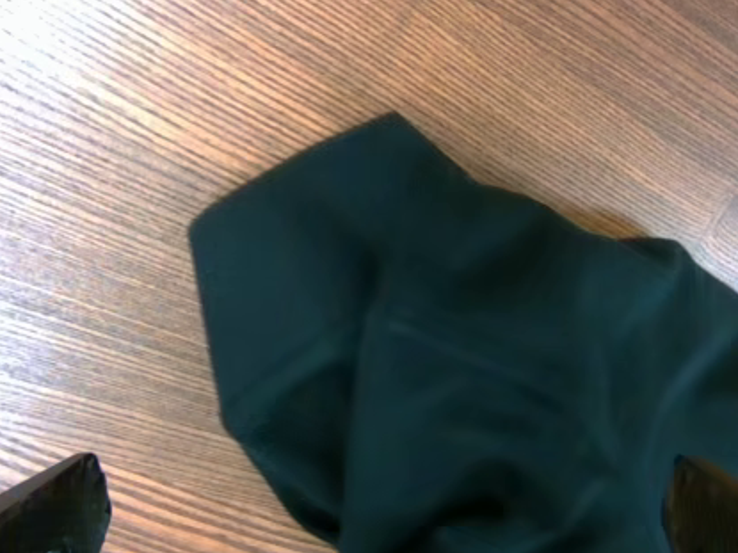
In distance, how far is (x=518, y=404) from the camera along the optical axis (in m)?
0.253

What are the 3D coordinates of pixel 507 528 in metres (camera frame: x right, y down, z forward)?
(0.065, 0.117, 0.264)

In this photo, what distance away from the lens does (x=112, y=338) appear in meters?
0.215

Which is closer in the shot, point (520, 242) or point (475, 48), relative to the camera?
point (475, 48)

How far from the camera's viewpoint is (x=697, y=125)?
235 millimetres

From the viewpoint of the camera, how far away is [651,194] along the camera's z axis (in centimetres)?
24.0

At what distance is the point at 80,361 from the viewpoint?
0.215 metres

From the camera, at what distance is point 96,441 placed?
0.226 m

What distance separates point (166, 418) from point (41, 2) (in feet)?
0.491

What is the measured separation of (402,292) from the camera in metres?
0.229

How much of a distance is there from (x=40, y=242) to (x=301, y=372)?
0.339 ft

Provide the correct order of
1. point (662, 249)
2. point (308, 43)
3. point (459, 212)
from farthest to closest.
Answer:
point (662, 249)
point (459, 212)
point (308, 43)

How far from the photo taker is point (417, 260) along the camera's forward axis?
0.743 ft

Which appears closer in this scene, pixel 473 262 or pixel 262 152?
pixel 262 152

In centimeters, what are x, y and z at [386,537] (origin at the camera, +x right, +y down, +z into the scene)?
(0.8, 11.6, 25.4)

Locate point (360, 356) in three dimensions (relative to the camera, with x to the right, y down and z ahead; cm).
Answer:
(-0.3, 3.2, 23.3)

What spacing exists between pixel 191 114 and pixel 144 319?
76 mm

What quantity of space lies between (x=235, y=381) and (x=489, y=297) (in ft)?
0.351

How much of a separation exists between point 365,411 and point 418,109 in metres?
0.122

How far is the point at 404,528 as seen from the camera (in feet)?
0.836

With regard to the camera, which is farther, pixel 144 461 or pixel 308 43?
pixel 144 461

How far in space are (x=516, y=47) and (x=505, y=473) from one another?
18.1cm

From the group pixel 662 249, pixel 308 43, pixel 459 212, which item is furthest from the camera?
pixel 662 249
